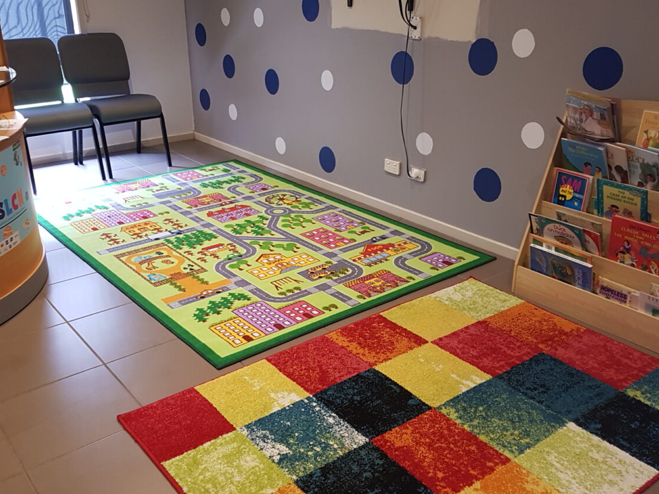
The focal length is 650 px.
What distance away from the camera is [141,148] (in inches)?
225

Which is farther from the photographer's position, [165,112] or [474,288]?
[165,112]

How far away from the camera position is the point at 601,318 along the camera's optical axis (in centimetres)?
297

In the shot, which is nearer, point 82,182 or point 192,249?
point 192,249

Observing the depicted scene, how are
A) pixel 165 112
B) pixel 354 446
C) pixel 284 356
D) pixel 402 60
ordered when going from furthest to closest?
pixel 165 112
pixel 402 60
pixel 284 356
pixel 354 446

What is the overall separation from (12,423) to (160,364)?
1.96 feet

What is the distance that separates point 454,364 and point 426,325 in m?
0.32

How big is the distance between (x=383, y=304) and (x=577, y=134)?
3.92 feet

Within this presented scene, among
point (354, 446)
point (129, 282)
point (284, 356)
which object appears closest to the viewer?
point (354, 446)

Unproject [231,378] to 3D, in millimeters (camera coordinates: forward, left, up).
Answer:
(2569, 390, -524)

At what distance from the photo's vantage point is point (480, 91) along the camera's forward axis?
356 cm

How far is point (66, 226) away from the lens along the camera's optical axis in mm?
4019

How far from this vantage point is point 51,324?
2.95m

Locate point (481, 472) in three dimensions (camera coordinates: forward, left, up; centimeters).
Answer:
(212, -49, -73)

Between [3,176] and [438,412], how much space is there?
2175mm

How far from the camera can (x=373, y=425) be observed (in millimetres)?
2326

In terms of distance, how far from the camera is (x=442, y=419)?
2362 millimetres

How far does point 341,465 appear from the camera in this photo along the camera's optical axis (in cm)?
213

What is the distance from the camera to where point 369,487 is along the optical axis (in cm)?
205

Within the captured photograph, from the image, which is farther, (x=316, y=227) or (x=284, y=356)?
(x=316, y=227)

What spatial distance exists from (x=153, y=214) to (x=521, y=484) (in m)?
2.94

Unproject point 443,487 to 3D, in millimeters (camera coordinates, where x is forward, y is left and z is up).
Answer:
(2059, -358, -756)

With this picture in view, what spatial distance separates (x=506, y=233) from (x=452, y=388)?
139 cm
